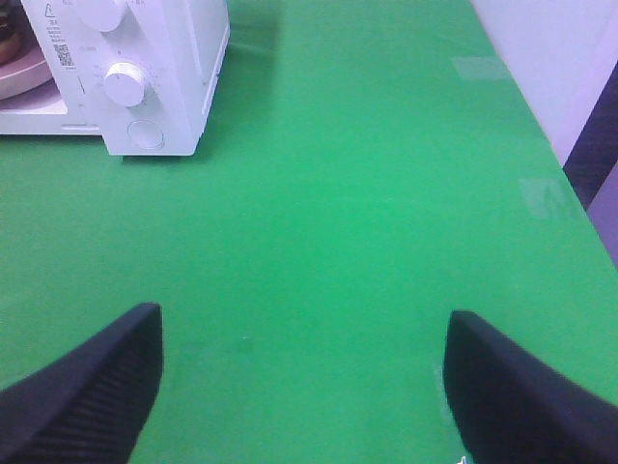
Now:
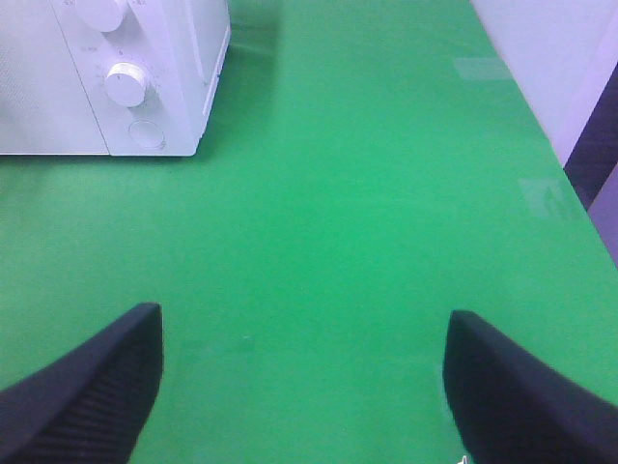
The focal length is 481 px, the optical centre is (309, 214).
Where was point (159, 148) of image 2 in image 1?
[158, 147]
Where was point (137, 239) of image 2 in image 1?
[136, 239]
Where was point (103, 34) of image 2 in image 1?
[102, 33]
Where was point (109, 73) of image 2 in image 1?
[108, 73]
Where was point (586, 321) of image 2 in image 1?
[586, 321]
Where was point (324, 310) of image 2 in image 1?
[324, 310]
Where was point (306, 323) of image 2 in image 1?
[306, 323]
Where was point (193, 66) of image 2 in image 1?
[192, 65]
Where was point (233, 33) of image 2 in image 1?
[232, 32]
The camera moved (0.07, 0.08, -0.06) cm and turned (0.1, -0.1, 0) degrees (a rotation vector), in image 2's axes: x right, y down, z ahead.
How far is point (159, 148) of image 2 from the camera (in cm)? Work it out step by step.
Same point in image 1: (158, 147)
Lens distortion: small
With the camera's turn undone = (158, 147) rotated by (-0.1, 0.1, 0) degrees = (159, 148)
Shift in x = 159 - 159 = 0 px, too small to triangulate
Depth by eye: about 50.7 cm
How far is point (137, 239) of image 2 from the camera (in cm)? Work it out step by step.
Same point in image 1: (136, 239)
Lens distortion: small
With the camera's turn undone = (136, 239) rotated by (-0.1, 0.1, 0) degrees = (137, 240)
Shift in y = 240 - 239 = 1 px, too small to triangulate
Depth by eye: about 45.0 cm
